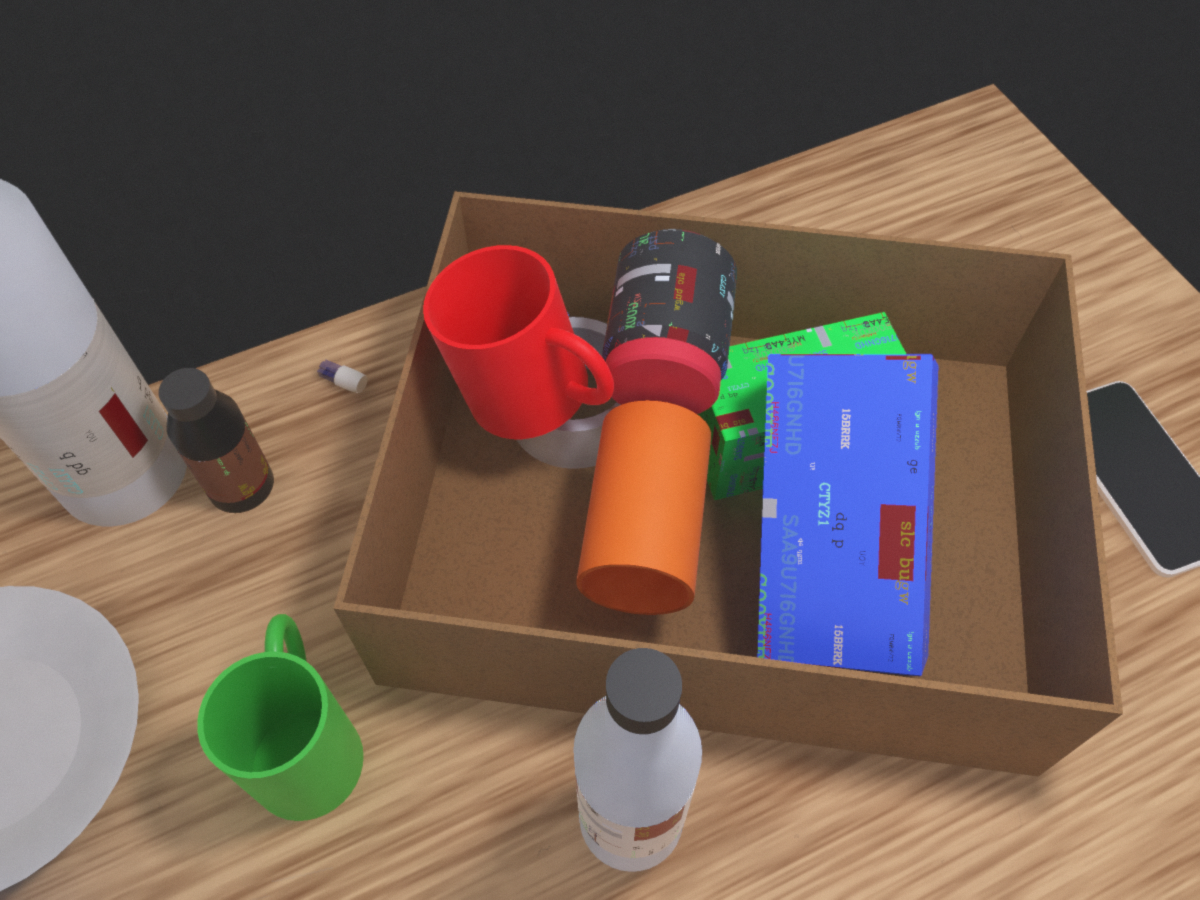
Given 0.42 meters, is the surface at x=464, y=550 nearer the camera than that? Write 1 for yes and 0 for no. 0
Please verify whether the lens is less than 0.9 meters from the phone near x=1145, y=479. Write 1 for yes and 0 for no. 1
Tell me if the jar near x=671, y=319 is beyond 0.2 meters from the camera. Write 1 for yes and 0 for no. 1
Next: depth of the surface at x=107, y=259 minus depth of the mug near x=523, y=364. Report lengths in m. Estimated 1.324 meters.
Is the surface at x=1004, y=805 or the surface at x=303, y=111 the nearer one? The nearer one is the surface at x=1004, y=805.
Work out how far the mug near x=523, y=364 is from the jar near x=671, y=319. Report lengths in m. The distance is about 0.089 meters.
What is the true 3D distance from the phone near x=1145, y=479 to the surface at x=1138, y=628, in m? The distance is about 0.108 meters.
